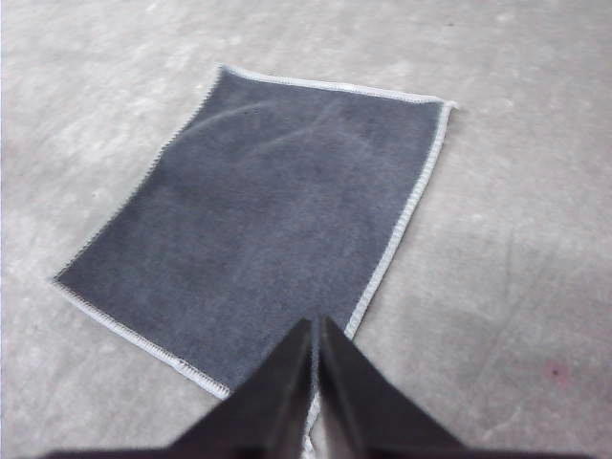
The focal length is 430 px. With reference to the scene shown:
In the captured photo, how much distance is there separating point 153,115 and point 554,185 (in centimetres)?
35.3

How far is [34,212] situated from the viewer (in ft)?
1.312

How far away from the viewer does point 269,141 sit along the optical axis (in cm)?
35.0

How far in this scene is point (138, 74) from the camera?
1.553ft

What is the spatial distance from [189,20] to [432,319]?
17.38 inches

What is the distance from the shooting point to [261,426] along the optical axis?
7.2 centimetres

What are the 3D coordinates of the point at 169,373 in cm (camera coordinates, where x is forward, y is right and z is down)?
(27.1, -9.0, 9.1)

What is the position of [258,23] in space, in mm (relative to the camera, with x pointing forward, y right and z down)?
(451, -58, -213)

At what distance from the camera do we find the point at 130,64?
489mm

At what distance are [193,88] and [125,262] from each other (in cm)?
19.3

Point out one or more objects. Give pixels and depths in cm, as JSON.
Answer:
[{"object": "cloth", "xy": [259, 209], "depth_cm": 31.6}]

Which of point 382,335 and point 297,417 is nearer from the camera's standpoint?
point 297,417

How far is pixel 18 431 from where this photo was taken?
0.284m

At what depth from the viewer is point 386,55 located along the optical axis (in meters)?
0.363

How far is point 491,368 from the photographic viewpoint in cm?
21.7

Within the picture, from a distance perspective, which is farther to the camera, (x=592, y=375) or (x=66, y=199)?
(x=66, y=199)

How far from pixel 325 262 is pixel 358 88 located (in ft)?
0.519

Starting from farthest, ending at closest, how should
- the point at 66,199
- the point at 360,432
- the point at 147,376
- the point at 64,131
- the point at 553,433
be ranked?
the point at 64,131, the point at 66,199, the point at 147,376, the point at 553,433, the point at 360,432
